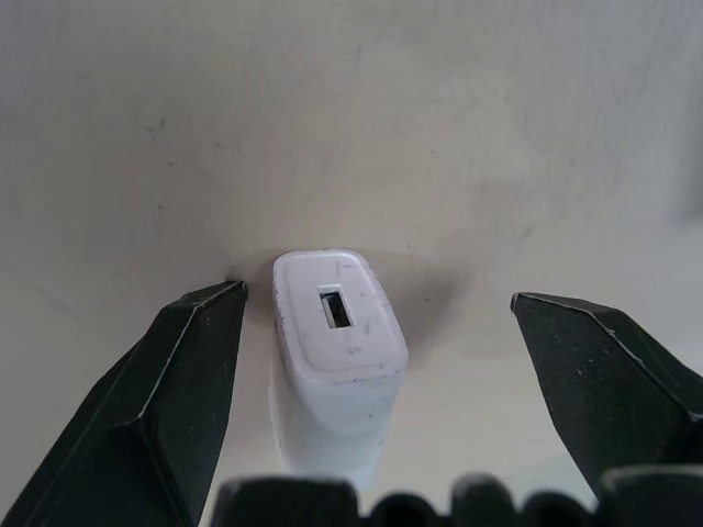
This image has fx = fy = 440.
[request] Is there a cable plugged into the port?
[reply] No, the port is empty.
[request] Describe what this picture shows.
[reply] A white plastic USB charger with one port facing the camera sits between the two black jaws of an open gripper, against a pale surface.
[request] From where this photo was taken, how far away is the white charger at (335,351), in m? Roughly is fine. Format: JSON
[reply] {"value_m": 0.08}
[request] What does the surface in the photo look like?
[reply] It is a plain, pale surface with a few small dark specks and scuffs.
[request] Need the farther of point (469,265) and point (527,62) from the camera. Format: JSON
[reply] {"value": "point (469,265)"}
